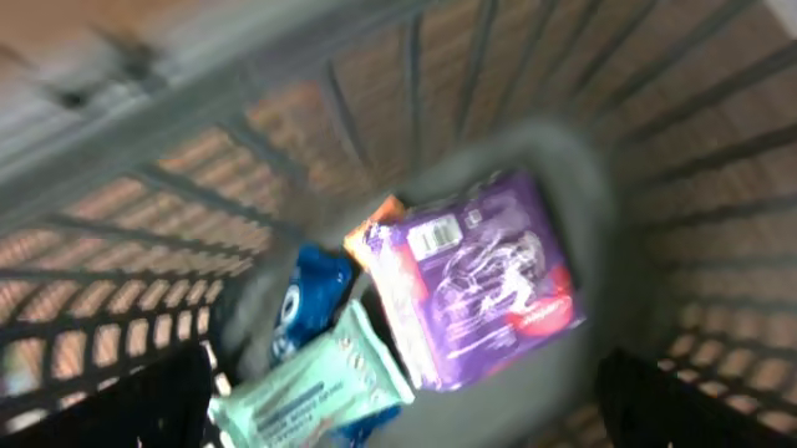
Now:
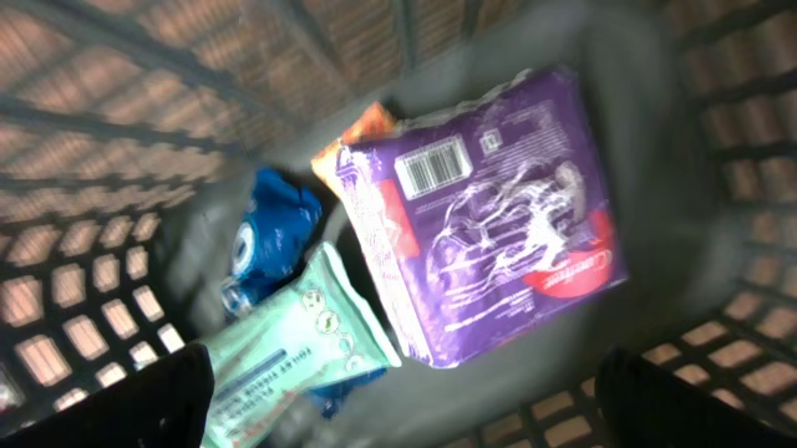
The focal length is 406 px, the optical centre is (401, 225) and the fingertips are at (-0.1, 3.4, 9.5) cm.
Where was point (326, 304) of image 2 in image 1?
[355, 346]
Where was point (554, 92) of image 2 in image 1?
[516, 184]
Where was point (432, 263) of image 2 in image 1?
[437, 304]
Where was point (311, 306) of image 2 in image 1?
[344, 348]
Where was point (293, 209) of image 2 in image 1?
[329, 273]
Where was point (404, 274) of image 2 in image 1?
[417, 313]
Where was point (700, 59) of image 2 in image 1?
[624, 160]
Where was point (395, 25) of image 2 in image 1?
[407, 141]
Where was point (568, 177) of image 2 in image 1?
[530, 241]
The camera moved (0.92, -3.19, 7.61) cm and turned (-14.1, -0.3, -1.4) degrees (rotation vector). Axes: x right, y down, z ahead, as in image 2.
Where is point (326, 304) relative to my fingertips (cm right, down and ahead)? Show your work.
In image 1: (355, 346)
Lens distortion: small
With the camera's turn undone = (355, 346) rotated by (14.1, 0.3, 1.4) degrees = (357, 242)
Parallax in y = 242 - 304 = -62 px
Pixels from centre = 242 - 225 = 17 px
Depth = (focal length * move down - pixels from centre * move ahead) / parallax = (406 * (-3.19) - 17 * 7.61) / (-62) = (-1295.14 - 129.37) / (-62) = -1424.51 / (-62) = 23.0 cm
Right of the camera = (x - centre x) * depth / focal length = (326 - 401) * 23.0 / 406 = -4.2 cm
Down from the camera = (y - centre y) * depth / focal length = (304 - 225) * 23.0 / 406 = 4.5 cm
Offset = (right, down, depth) - fingertips = (-4.2, 4.5, 23.0) - (-0.1, 3.4, 9.5) = (-4.1, 1.1, 13.5) cm
Between the fingers? no
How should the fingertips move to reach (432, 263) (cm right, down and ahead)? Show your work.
In image 1: (437, 304)
Lens distortion: small
With the camera's turn undone = (437, 304) rotated by (14.1, 0.3, 1.4) degrees = (438, 204)
Parallax in y = 204 - 263 = -59 px
Pixels from centre = 204 - 225 = -21 px
Depth = (focal length * move down - pixels from centre * move ahead) / parallax = (406 * (-3.19) - (-21) * 7.61) / (-59) = (-1295.14 - (-159.81)) / (-59) = -1135.33 / (-59) = 19.2 cm
Right of the camera = (x - centre x) * depth / focal length = (432 - 401) * 19.2 / 406 = 1.5 cm
Down from the camera = (y - centre y) * depth / focal length = (263 - 225) * 19.2 / 406 = 1.8 cm
Offset = (right, down, depth) - fingertips = (1.5, 1.8, 19.2) - (-0.1, 3.4, 9.5) = (1.6, -1.6, 9.7) cm
Between the fingers? no
